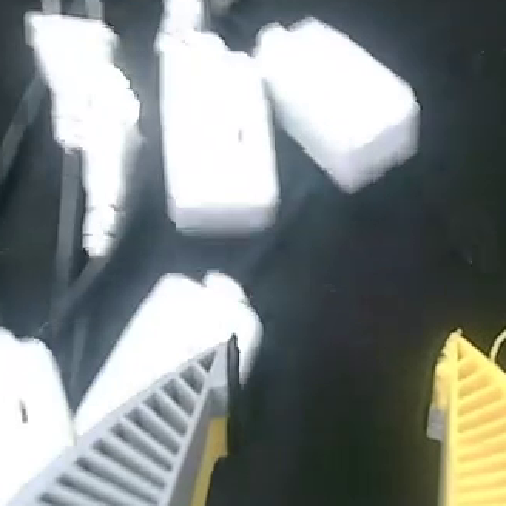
From the loose plug at (79, 88), how far is the long white block at (218, 134)? Give it in m. Digits only. -> 0.045
How wide is the tilted white block at (338, 105) from the gripper's point of view? Give it in m. Digits only. -> 0.037
